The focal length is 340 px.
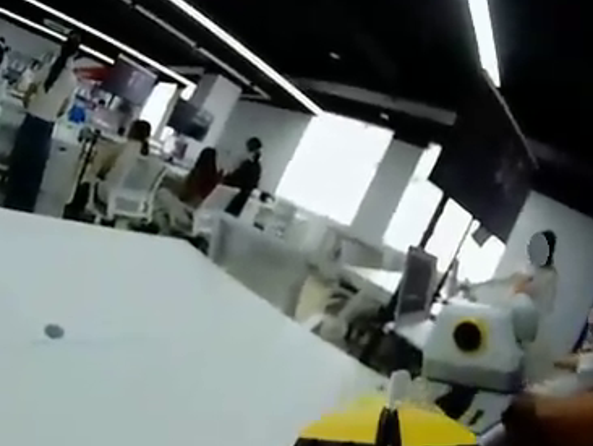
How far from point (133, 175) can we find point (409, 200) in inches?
151.85

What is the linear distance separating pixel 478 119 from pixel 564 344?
4.198 metres

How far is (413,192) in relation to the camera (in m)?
4.946

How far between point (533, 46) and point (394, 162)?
3.271 metres

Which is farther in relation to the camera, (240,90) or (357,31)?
(240,90)

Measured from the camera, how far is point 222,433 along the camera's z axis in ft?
1.389

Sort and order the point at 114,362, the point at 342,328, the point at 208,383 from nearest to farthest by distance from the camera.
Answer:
the point at 114,362, the point at 208,383, the point at 342,328

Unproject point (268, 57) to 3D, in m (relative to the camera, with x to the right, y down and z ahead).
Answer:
(-0.543, -2.403, 4.654)

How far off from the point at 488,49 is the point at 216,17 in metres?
3.507

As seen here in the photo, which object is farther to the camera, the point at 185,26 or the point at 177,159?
the point at 185,26

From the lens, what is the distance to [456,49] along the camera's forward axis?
9.115 ft

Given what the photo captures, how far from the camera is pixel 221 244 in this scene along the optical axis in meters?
1.316

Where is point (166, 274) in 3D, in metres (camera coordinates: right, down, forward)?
(-0.379, 0.137, 0.925)

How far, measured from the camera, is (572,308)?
129.87 inches

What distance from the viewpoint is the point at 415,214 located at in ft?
15.944

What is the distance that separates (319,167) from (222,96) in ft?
7.944

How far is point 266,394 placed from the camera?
566mm

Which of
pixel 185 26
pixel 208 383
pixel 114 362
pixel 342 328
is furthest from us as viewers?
pixel 185 26

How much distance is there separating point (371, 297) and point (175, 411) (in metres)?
1.998

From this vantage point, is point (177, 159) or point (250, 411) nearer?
point (250, 411)

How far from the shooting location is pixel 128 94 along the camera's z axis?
2.944 meters

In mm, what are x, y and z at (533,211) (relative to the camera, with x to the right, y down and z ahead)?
(3252, -206, 3942)

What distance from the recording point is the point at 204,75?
611.6 centimetres
